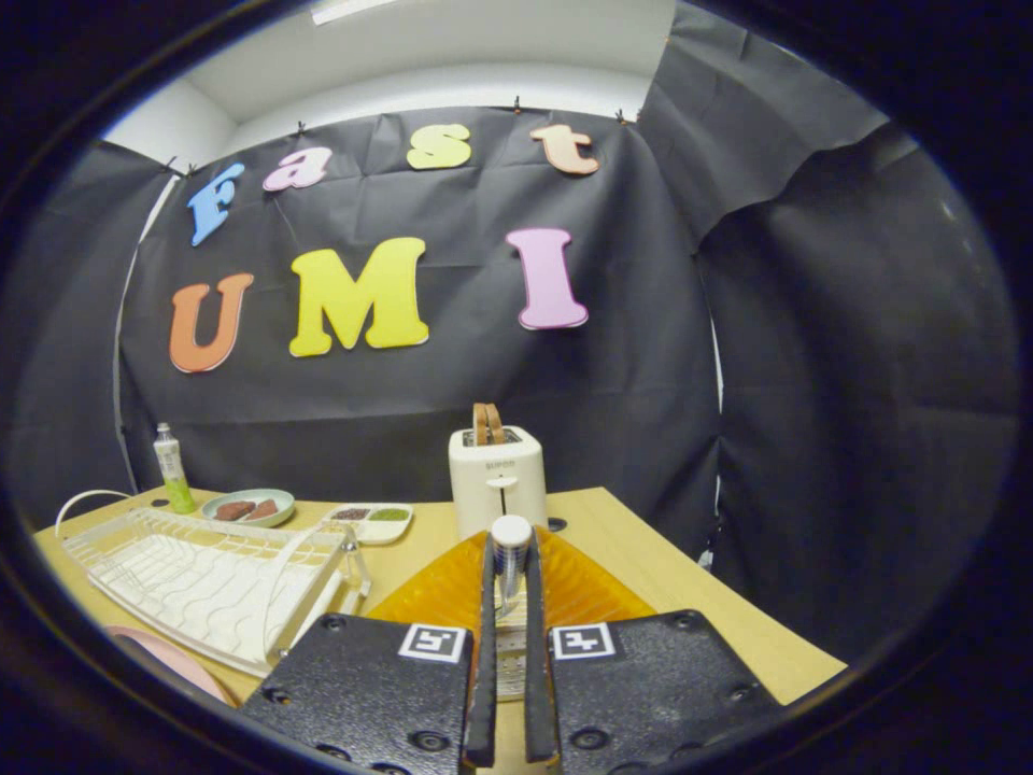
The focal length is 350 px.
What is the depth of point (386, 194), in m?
0.764
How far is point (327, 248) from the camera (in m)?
0.736
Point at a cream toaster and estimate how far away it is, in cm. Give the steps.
Position in the image: (495, 469)
Opposite edges: (451, 486), (543, 476)
Size in pixels = √((543 − 451)² + (486 − 476)²) = 93 px
Real size ≈ 11.7 cm
Distance = focal length × real size ÷ size in pixels = 350 × 11.7 ÷ 93 = 44.0 cm
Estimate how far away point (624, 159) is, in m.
0.802
